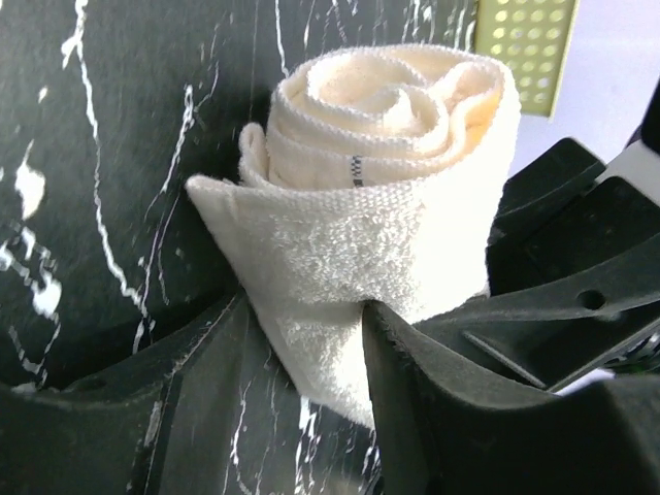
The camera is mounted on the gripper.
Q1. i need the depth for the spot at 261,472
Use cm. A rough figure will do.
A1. 20

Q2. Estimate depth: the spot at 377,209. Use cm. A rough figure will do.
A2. 11

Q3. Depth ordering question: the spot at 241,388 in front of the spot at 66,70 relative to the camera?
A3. no

